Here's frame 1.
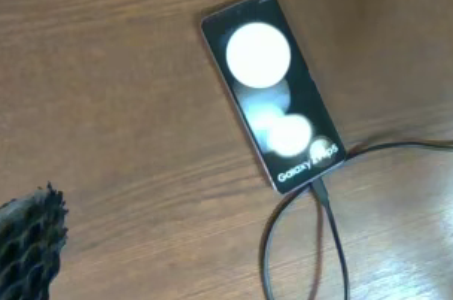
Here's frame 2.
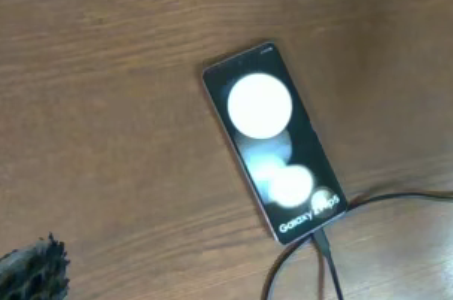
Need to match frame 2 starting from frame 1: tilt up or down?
up
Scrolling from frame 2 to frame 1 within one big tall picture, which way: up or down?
down
